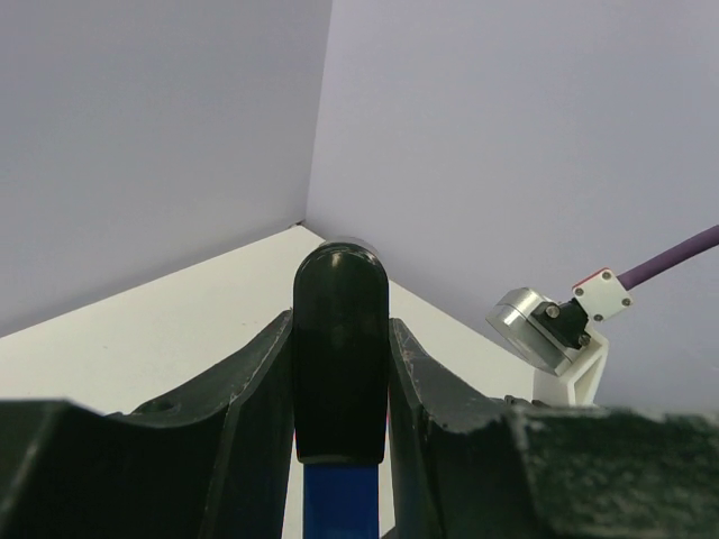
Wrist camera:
depth of the surface at 671,367
I need it in centimetres. Number only.
59.8
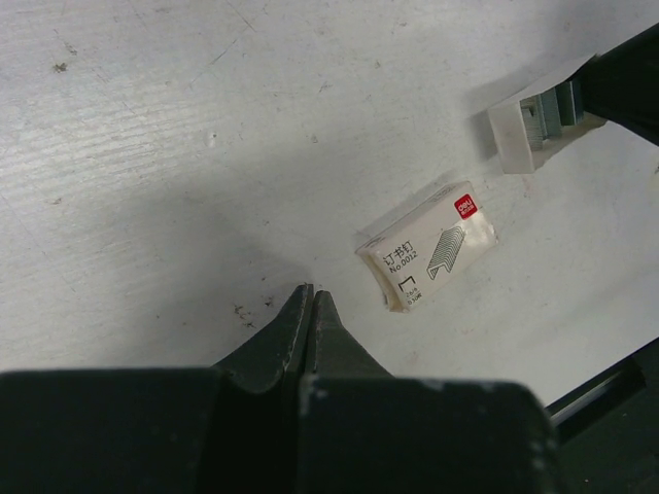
depth of the surface at 263,41
I need it in centimetres. Number only.
14.1
